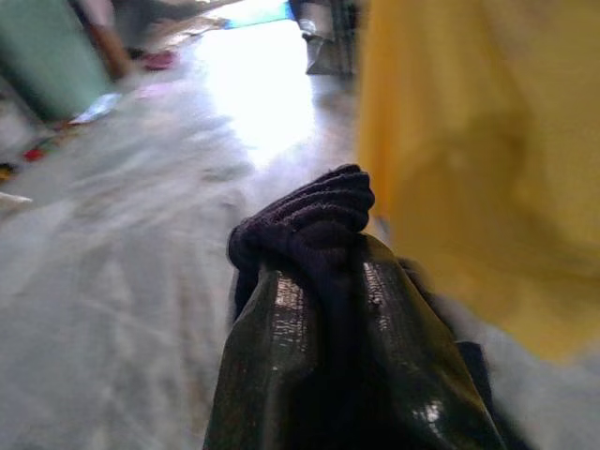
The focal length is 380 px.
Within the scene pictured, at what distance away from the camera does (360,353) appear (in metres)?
0.063

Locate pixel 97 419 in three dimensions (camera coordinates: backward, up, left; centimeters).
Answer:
(-81.5, -42.6, 44.6)

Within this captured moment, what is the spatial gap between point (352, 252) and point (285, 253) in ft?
0.048

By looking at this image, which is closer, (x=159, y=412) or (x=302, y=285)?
(x=302, y=285)

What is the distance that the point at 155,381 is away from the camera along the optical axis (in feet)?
2.743

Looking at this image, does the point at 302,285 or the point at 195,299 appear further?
the point at 195,299

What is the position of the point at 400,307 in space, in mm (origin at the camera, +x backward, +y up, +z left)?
(-62, -14, -16)

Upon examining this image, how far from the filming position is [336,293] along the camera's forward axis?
2.67 inches

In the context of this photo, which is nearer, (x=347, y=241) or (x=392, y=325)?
(x=392, y=325)

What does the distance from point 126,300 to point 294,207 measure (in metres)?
1.036

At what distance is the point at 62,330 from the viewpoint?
0.969 meters

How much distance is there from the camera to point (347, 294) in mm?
68

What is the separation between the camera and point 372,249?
0.079 metres

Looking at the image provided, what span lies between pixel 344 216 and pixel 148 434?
34.85 inches

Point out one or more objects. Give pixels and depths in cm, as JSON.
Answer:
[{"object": "bunched dark knit garment", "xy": [310, 211], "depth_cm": 8.0}]

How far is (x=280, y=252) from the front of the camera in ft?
0.247

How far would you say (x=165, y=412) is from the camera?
0.794 m

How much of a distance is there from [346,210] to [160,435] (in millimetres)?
871
